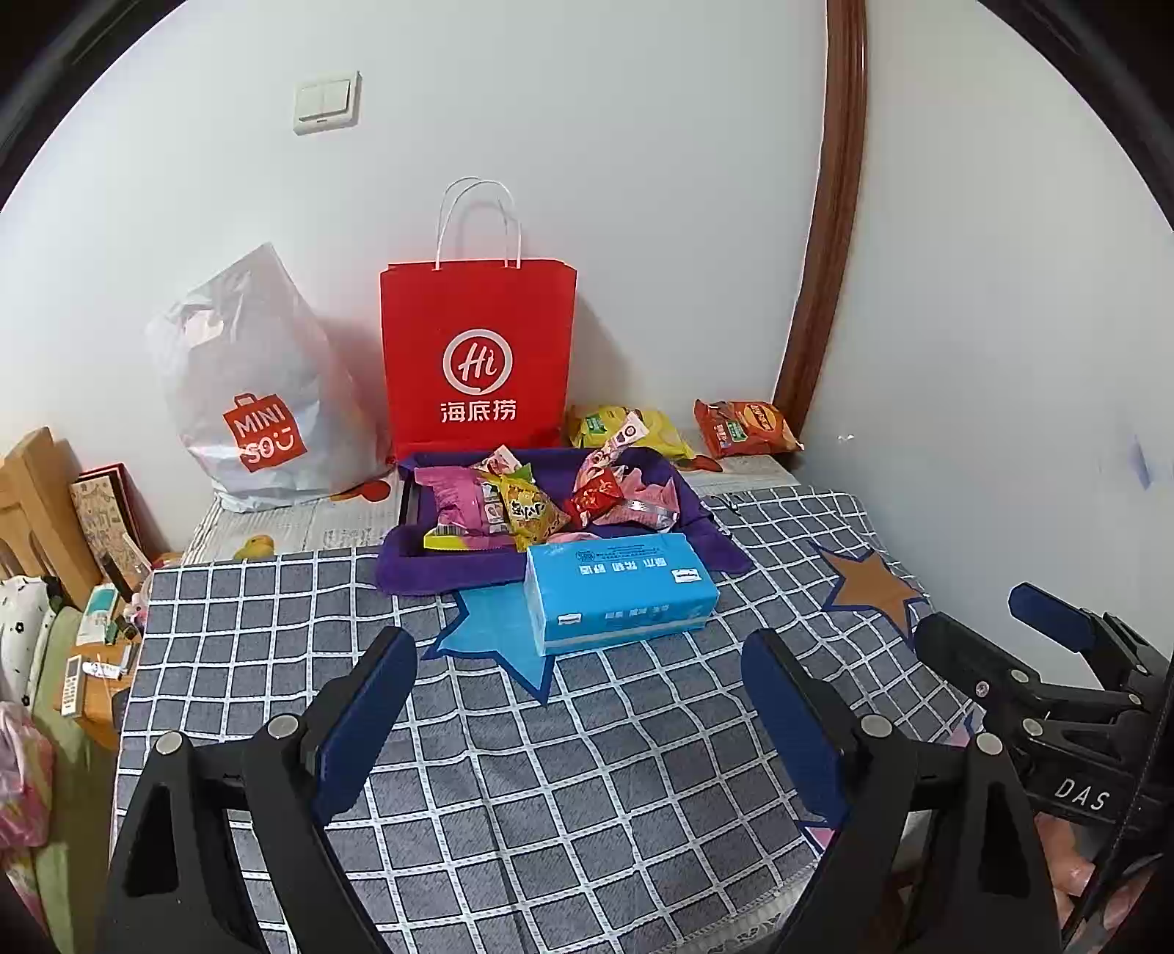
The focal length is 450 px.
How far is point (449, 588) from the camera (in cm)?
40.7
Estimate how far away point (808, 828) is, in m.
0.247
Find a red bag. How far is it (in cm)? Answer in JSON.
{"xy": [475, 336], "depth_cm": 49.4}
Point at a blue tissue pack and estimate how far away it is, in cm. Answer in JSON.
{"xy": [593, 594], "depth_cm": 36.0}
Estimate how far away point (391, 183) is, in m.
0.433
